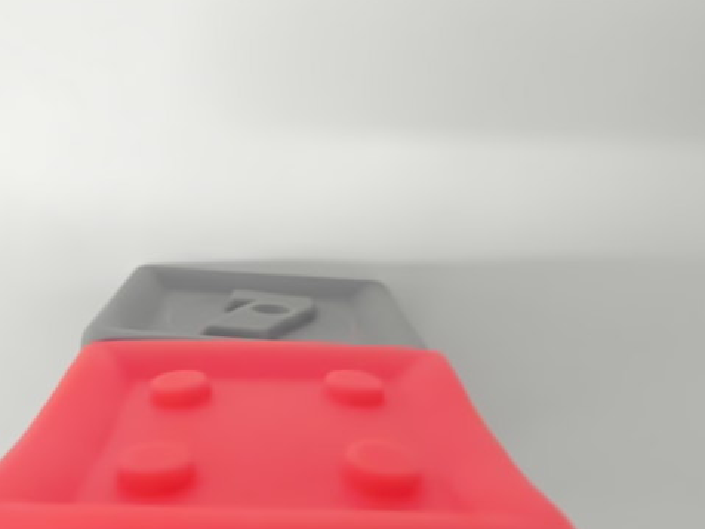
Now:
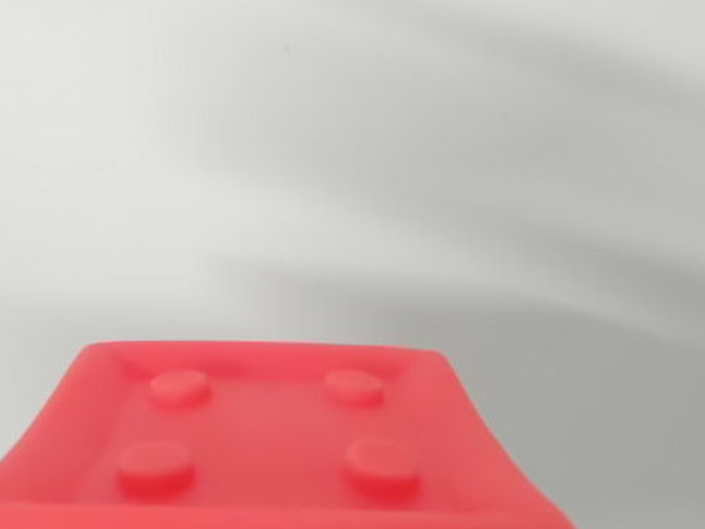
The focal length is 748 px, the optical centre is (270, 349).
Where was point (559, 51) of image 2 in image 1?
out of view
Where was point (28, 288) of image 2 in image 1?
out of view
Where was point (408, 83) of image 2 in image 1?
out of view
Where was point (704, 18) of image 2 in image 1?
out of view
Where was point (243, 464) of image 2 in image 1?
moved
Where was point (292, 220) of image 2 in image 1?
out of view
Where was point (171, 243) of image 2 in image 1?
out of view
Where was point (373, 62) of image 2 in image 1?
out of view
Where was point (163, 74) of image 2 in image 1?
out of view
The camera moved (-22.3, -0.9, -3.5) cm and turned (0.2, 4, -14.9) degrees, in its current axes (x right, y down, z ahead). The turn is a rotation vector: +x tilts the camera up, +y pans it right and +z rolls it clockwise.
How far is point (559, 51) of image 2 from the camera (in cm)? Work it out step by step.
Match in image 1: out of view, so can't triangulate
Depth ≈ 17.9 cm
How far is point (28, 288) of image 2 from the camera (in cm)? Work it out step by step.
Match in image 1: out of view, so can't triangulate
Depth ≈ 19.5 cm
